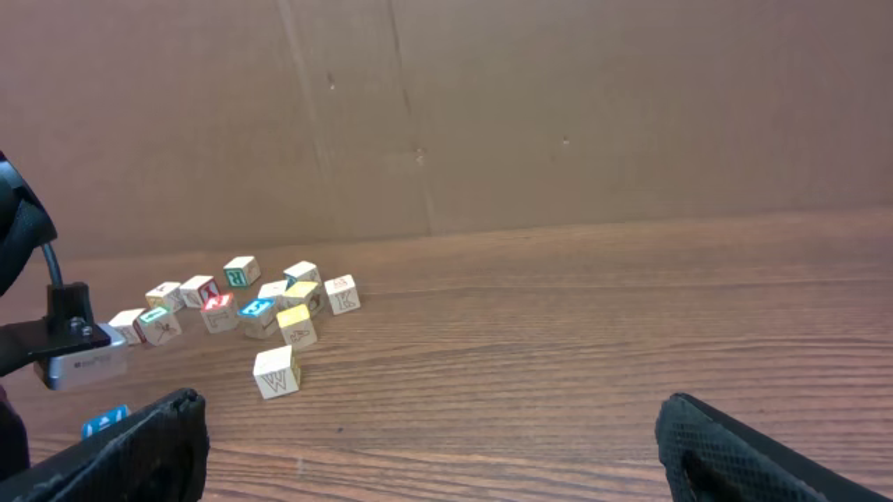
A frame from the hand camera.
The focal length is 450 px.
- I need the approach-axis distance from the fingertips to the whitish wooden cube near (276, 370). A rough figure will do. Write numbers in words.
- Twenty-three centimetres.
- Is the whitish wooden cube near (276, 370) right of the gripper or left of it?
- Left.
